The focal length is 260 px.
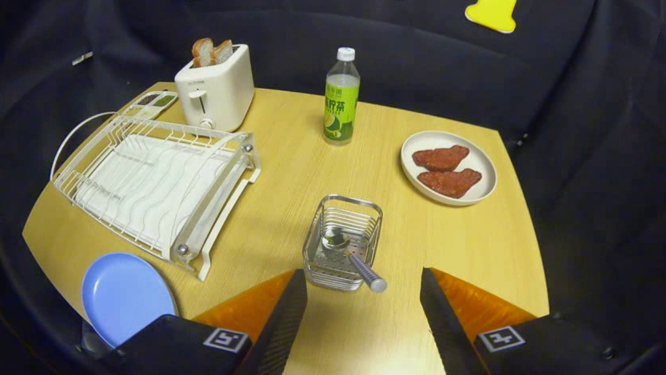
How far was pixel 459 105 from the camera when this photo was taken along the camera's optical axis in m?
0.697

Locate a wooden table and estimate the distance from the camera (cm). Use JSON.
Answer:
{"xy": [403, 344], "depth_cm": 27.8}

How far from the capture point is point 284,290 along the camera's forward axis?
0.399 ft

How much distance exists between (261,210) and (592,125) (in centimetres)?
87.1

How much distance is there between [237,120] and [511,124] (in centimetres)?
83.1

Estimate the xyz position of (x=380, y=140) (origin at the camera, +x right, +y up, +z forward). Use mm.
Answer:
(102, 118, 556)

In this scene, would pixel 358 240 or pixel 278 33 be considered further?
pixel 278 33

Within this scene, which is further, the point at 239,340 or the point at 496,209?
the point at 496,209

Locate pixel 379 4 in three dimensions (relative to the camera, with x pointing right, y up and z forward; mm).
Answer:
(95, 516, 487)

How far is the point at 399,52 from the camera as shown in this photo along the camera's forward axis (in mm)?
592

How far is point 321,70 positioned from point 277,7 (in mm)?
255

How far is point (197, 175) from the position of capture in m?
0.438

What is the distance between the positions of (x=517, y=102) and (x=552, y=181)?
0.324 metres

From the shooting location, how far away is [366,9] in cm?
50.6

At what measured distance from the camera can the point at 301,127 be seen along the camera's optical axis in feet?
1.892

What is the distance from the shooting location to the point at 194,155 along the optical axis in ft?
1.542

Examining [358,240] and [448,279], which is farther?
[358,240]

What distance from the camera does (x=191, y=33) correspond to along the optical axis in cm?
59.7
